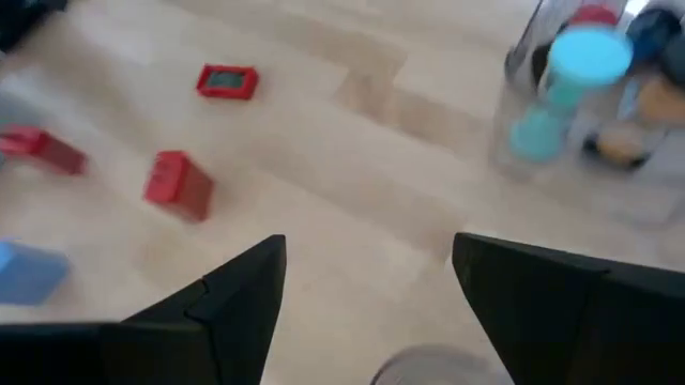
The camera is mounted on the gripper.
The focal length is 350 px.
### To hide the red block at (179, 187), which half of the photo should you cover, the left or right?
left

### Pushed sideways the short way to the frame's border, which border does the red block at (179, 187) hit, right or left?
left

